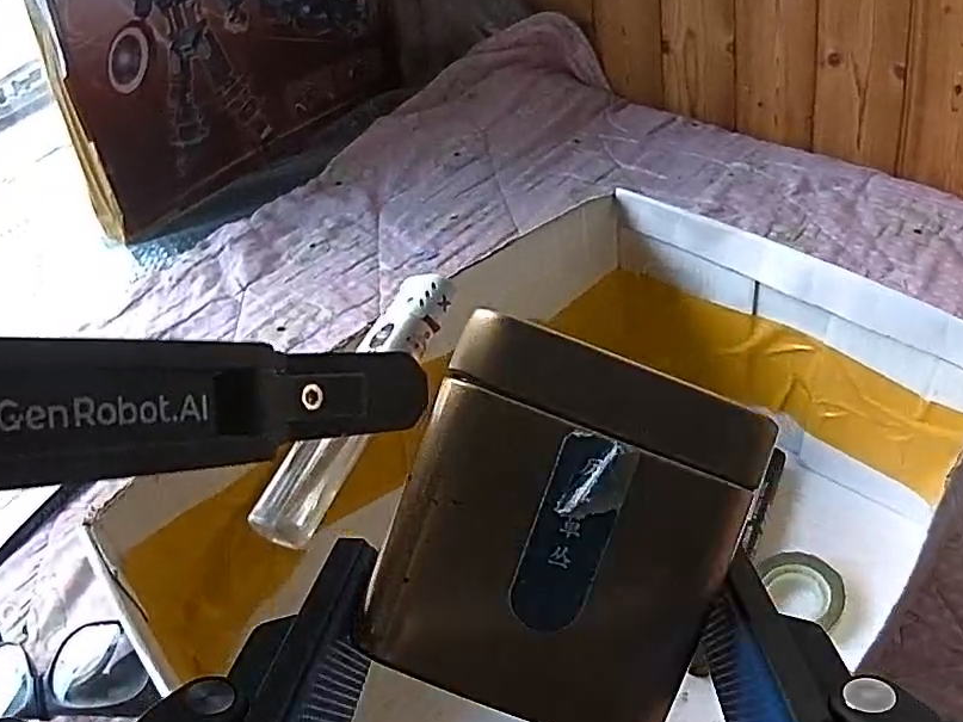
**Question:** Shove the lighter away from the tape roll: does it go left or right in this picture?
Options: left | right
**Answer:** left

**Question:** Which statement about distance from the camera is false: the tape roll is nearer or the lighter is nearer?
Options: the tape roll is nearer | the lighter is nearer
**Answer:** the tape roll is nearer

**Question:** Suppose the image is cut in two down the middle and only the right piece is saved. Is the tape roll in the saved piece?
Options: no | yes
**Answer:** yes

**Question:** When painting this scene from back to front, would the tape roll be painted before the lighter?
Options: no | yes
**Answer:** yes

